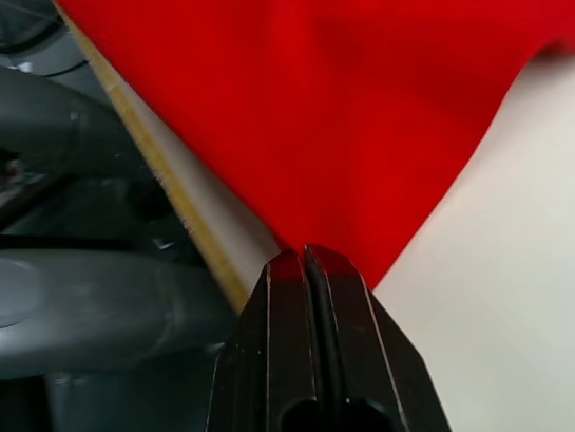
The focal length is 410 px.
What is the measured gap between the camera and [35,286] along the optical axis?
305 millimetres

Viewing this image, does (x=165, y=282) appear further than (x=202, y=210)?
Yes

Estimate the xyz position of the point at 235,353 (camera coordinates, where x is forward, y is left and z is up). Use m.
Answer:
(0.062, 0.008, -0.021)

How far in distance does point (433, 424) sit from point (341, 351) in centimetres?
1.5

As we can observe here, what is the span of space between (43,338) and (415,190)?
303 mm

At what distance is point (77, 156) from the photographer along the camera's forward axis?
492 millimetres

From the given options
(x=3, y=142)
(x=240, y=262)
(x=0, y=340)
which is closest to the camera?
(x=240, y=262)

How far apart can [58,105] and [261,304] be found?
47.1 cm

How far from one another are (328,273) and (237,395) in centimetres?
2.7

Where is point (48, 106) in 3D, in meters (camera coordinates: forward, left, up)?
(0.438, 0.259, 0.119)

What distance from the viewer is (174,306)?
15.33 inches

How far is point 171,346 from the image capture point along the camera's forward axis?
1.327ft

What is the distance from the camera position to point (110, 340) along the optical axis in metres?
0.338

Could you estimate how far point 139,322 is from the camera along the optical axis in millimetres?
355

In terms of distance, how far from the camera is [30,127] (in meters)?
0.428

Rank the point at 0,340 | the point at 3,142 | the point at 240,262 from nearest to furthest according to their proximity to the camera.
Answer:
the point at 240,262
the point at 0,340
the point at 3,142

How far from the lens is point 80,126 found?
0.465 metres

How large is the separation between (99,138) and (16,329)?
266 mm

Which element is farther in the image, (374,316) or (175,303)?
(175,303)

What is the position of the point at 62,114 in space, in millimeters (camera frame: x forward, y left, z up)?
(448, 248, 112)

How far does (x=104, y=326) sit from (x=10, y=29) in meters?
0.980

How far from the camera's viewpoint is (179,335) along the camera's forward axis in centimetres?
40.1

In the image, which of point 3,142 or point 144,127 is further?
point 3,142
